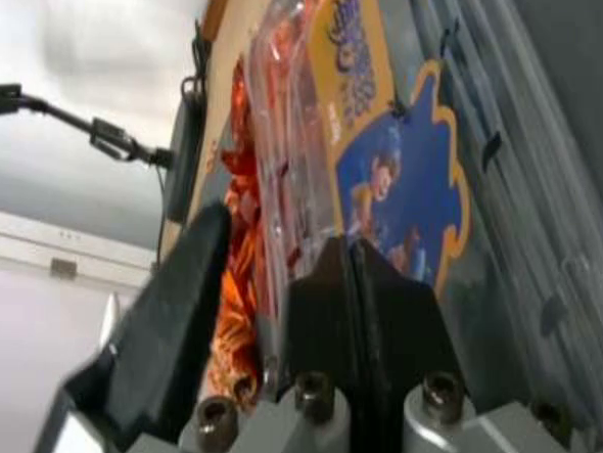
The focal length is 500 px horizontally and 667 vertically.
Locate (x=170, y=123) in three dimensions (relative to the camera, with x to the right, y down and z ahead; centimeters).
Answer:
(-24.1, -14.1, 91.7)

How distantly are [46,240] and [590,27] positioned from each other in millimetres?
959

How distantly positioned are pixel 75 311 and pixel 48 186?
0.244 metres

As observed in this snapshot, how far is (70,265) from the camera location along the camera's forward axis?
0.922 m

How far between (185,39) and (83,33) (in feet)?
0.513

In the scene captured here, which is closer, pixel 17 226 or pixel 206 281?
pixel 206 281

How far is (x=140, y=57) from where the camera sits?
80.9 cm

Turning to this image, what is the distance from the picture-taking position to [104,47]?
0.795 m

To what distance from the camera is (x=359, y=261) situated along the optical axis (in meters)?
0.125

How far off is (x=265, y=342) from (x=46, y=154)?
2.708 ft

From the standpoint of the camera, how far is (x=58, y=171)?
1.002m

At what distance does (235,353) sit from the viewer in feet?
1.000

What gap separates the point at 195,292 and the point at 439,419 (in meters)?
0.075

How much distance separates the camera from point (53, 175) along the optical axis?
1.012 m

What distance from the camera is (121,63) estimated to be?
0.818m

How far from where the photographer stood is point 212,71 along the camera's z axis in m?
0.700

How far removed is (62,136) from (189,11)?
0.370 meters

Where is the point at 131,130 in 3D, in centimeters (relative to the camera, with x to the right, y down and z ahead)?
(-31.6, -13.2, 92.7)

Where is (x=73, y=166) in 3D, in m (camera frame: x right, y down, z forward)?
(-0.456, -0.089, 0.993)
